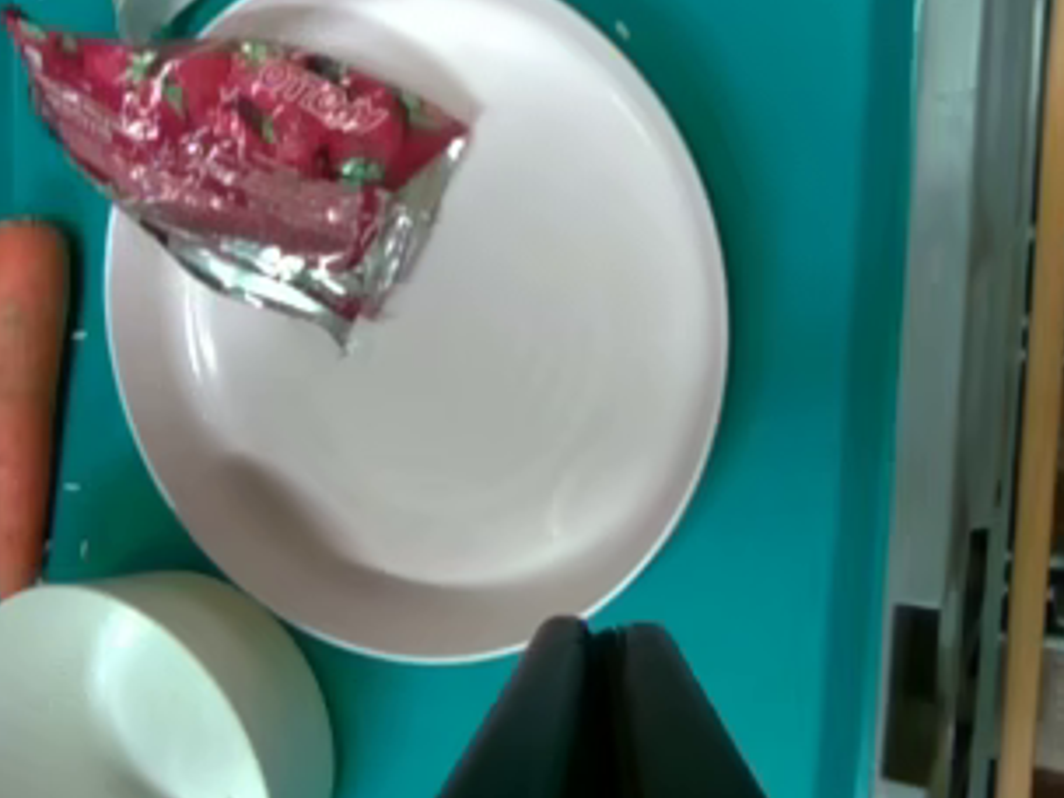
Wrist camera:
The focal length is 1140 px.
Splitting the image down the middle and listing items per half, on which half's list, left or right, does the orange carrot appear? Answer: Left.
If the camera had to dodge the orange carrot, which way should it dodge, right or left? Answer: Right.
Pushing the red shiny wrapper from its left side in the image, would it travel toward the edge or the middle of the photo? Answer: The middle.
